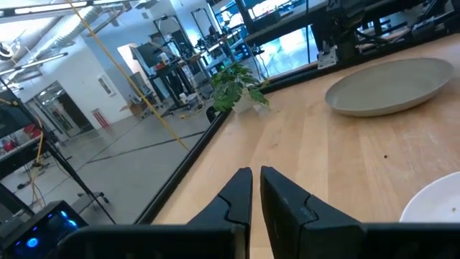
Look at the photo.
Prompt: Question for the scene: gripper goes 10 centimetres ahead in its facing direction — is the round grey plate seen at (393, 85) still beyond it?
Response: Yes

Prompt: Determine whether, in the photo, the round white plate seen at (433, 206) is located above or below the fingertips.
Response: Below

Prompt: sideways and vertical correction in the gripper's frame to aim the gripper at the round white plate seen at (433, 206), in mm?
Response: Right 178 millimetres, down 83 millimetres

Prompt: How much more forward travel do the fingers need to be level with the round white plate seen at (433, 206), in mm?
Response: Approximately 83 millimetres

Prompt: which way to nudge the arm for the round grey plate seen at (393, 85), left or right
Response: Right

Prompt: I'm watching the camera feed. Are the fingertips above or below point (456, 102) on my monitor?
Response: Below

